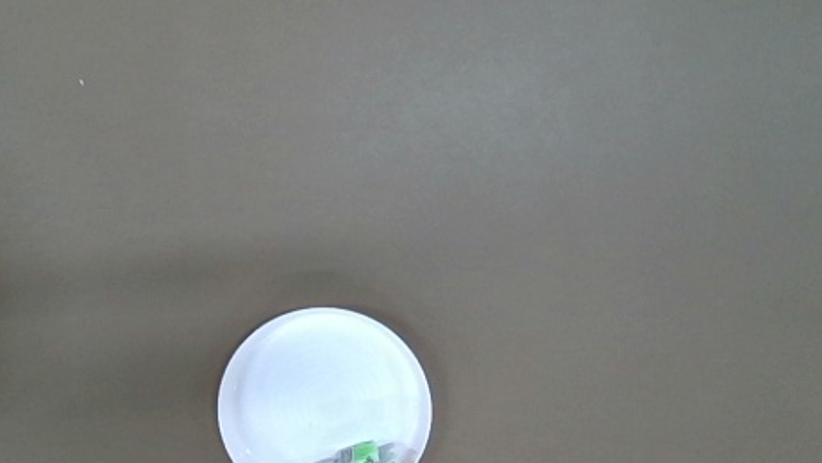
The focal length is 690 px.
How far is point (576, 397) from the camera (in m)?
0.60
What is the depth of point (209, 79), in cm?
57.3
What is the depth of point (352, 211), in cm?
58.5
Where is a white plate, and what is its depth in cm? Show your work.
Location: (322, 381)
Opposite edges: (218, 410), (429, 410)
Size in the image = 429 − 218 = 211 px
True size ≈ 18.1 cm
Distance from the camera = focal length × true size ÷ size in the image = 690 × 18.1 ÷ 211 = 59.2 cm
